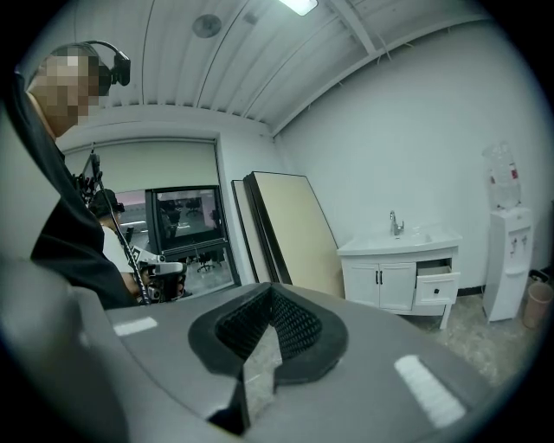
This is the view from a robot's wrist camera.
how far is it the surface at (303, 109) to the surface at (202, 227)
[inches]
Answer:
89.4 in
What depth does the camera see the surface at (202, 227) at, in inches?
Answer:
62.3 in
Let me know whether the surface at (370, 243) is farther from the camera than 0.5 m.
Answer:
yes
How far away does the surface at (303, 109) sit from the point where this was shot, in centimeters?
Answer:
163.7 cm
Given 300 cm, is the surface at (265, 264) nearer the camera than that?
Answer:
yes
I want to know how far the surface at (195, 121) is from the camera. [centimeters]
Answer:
138.5 cm
